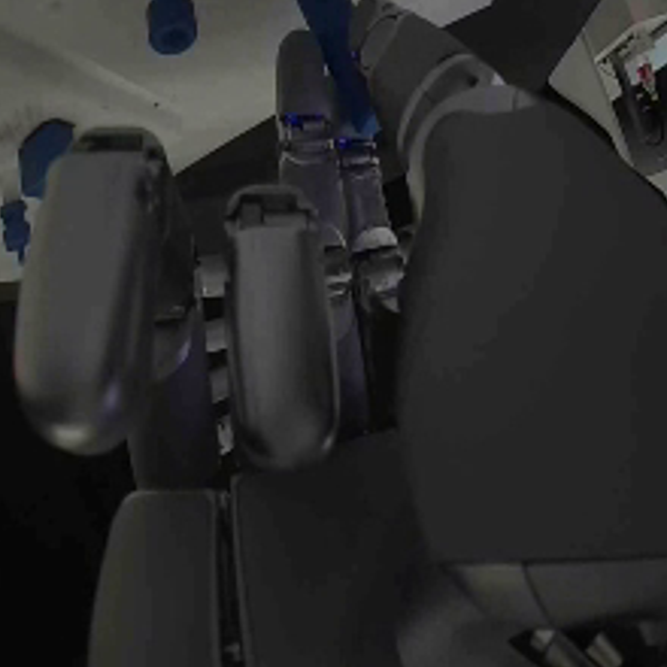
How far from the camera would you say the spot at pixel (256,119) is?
22.4 cm
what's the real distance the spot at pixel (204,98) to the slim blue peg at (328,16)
8.4 cm
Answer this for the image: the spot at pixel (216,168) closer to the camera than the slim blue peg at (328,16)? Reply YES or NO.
NO
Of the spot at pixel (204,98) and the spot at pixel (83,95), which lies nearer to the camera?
the spot at pixel (83,95)
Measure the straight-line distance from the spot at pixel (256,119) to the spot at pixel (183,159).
5.0 cm
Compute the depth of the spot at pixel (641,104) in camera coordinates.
119.0 cm
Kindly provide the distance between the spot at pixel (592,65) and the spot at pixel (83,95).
162.3 cm
